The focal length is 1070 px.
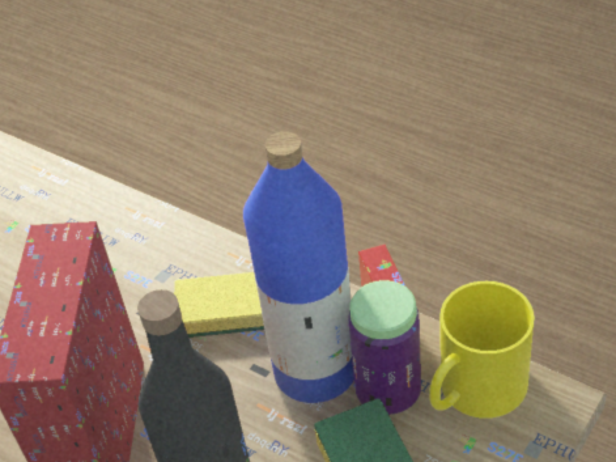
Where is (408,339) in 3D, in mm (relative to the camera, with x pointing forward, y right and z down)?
(993, 93, 101)

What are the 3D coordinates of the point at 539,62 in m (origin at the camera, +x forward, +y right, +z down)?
(2.653, 0.580, -0.423)

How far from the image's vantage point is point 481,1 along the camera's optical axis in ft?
9.37

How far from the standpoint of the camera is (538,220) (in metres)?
2.27

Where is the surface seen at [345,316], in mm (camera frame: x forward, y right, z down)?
(1028, 36, 81)

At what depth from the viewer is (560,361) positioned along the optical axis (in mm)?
2011

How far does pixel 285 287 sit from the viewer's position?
38.04 inches

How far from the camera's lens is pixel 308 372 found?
3.459 feet

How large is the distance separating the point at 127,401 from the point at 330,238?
0.28 meters

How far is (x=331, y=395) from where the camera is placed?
1088 mm

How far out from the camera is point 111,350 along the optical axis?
1.02 meters

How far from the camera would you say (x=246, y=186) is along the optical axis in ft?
7.98

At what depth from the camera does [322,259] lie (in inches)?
37.34
